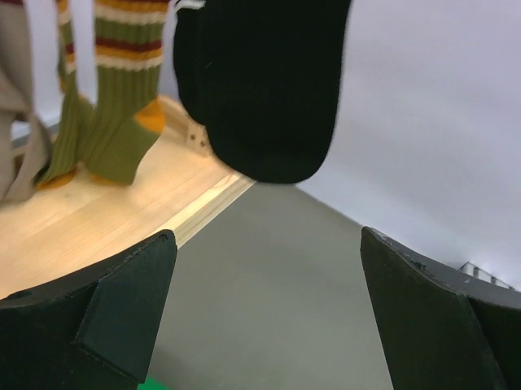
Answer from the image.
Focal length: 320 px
If the tan sock at [6, 169] and the olive striped sock at [114, 97] are sorted by x with reverse=False, which ends up last, the olive striped sock at [114, 97] or the tan sock at [6, 169]?
Answer: The olive striped sock.
Which should a helper touch first if told to work through the objects from left to right in this photo, the tan sock at [6, 169] or the olive striped sock at [114, 97]?
Answer: The tan sock.
With y measured upward from the image's bottom edge, which of the tan sock at [6, 169] or the olive striped sock at [114, 97] comes first when sorting by y descending?
Answer: The olive striped sock.
